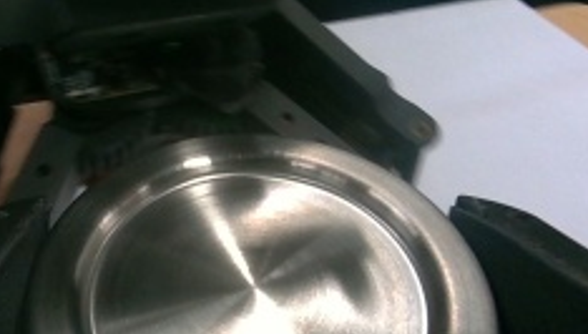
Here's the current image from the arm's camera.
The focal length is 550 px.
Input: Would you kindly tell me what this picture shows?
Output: It shows a close view of a round, brushed metal object with a raised rim between two dark gripper fingers, with dark equipment and a white surface behind.
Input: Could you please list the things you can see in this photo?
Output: I can see a round shiny metal object, dark gripper fingers, a dark piece of equipment behind it and a white sheet-like surface.
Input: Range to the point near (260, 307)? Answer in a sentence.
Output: The distance from the camera to the point near (260, 307) is 7.6 cm.
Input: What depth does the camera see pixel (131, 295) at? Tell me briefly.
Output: The camera is separated from pixel (131, 295) by 7.4 cm.
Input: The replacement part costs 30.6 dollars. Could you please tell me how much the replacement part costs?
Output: 30.6 dollars
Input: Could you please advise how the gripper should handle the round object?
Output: Please hold it gently by its outer rim and keep it level, so that the polished face isn't scratched.
